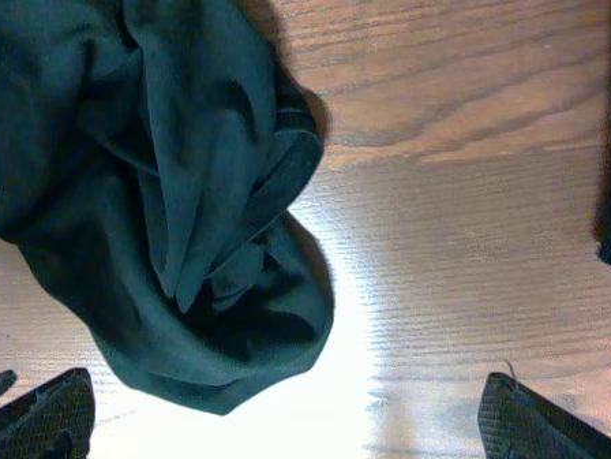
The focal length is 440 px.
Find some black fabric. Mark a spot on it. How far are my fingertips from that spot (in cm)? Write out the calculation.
Where the fingertips would meet: pixel (285, 406), depth ≈ 9.5 cm
Black fabric: pixel (107, 116), depth ≈ 26.1 cm
Forward = object depth - fingertip depth = 26.1 - 9.5 = 16.6 cm
Right of the fingertips ≈ -10.6 cm
Down from the fingertips ≈ -11.0 cm
Straight-line distance = sqrt(forward^2 + right^2 + down^2) = sqrt(16.6^2 + (-10.6)^2 + (-11.0)^2) = 22.6 cm
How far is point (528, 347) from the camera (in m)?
0.316
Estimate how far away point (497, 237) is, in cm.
29.4
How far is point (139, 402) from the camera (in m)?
0.369
